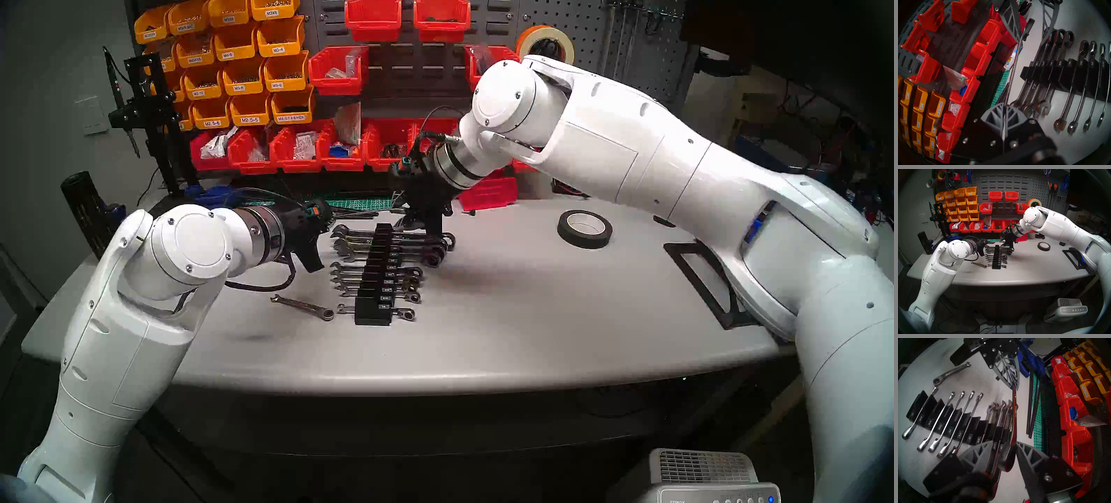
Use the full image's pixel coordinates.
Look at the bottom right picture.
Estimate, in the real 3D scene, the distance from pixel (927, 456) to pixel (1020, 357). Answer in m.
Pixel (1020, 357) lies at a distance from pixel (927, 456) of about 0.447 m.

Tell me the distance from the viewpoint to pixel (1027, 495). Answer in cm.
Pixel (1027, 495) is at a depth of 20.5 cm.

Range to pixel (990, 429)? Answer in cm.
Seen from the camera, pixel (990, 429) lies at a depth of 18.0 cm.

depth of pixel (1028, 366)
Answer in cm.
From the lens, pixel (1028, 366) is about 37.0 cm away.

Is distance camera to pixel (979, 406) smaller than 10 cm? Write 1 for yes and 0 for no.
0

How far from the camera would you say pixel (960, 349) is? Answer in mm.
The estimated depth of pixel (960, 349) from the camera is 101 mm.

